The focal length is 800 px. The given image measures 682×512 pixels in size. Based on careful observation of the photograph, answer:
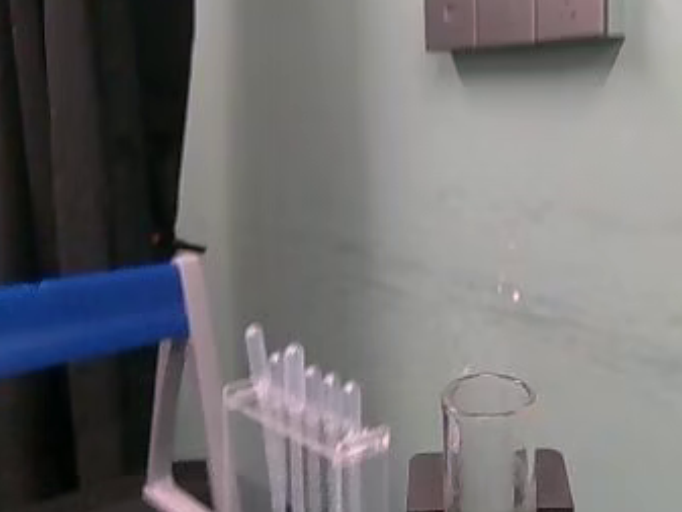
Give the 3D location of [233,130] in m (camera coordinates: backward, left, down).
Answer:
(-1.385, 0.180, -0.216)

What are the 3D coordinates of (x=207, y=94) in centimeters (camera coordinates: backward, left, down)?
(-144.6, 23.5, -29.1)

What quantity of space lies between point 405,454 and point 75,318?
555 millimetres

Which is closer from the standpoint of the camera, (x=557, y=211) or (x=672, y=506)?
(x=672, y=506)

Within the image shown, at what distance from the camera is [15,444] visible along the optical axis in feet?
3.667

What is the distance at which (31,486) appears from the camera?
1133mm

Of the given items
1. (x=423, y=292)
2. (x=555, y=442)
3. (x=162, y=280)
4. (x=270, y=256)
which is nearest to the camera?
(x=162, y=280)

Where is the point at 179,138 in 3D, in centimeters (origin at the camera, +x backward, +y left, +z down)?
(-127.2, 24.9, -18.5)

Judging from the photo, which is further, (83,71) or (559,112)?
(83,71)

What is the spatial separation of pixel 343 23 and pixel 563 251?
47.5cm

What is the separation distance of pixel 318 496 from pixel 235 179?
2.763 ft

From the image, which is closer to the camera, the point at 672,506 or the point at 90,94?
the point at 672,506

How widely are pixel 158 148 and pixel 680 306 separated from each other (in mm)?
813

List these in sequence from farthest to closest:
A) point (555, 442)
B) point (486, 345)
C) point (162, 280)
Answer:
point (486, 345) → point (555, 442) → point (162, 280)

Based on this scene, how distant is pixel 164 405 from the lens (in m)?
0.825

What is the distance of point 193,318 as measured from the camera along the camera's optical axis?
0.752 m

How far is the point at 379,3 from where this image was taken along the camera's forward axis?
1.025 meters

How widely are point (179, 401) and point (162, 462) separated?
0.072m

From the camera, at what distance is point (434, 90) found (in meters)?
0.963

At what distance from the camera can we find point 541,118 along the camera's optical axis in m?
0.830

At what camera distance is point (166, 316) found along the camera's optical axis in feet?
2.430

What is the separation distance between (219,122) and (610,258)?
0.836 meters

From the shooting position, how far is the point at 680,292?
28.42 inches
